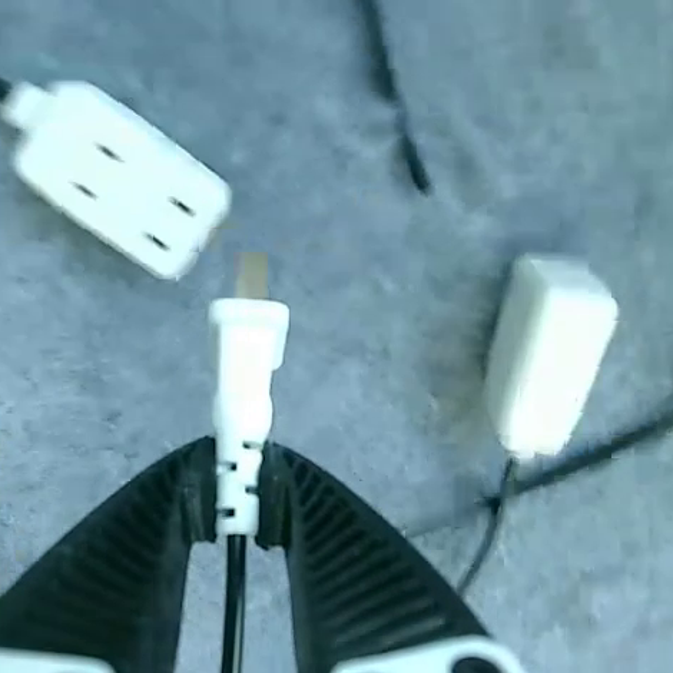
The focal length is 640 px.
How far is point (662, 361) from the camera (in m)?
0.20
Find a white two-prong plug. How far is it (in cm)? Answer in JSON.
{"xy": [244, 367], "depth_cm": 13.0}
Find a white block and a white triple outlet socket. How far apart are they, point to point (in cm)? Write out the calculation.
White block: pixel (546, 355), depth ≈ 17.0 cm
White triple outlet socket: pixel (118, 196), depth ≈ 16.6 cm
Offset in the image plane ≈ 11.9 cm
Depth offset = 17.0 − 16.6 = 0.4 cm
Straight-line distance = √(offset in the image plane² + depth offset²) = √(11.9² + 0.4²) = 11.9 cm
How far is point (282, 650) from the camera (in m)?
0.25
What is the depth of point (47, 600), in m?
0.09
